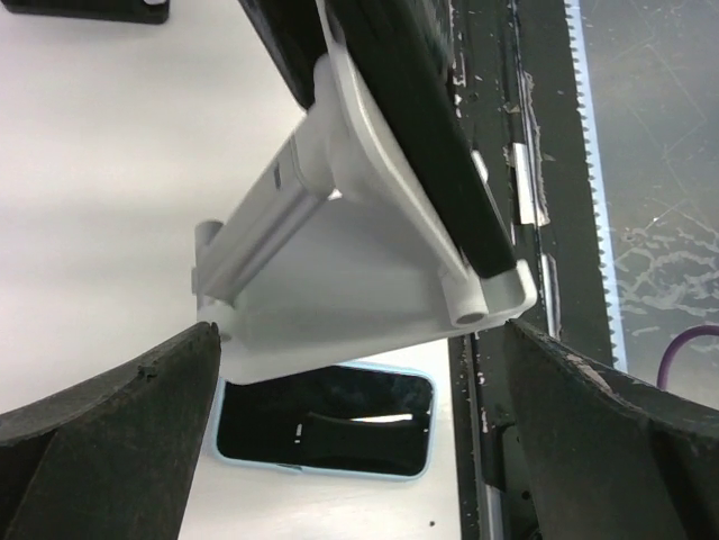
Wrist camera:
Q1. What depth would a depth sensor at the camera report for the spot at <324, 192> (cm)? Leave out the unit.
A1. 11.5

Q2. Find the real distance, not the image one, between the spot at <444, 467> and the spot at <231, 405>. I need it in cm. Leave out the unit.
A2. 15.8

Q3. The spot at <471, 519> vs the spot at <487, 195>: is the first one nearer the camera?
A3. no

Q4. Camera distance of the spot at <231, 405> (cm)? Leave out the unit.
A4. 32.2

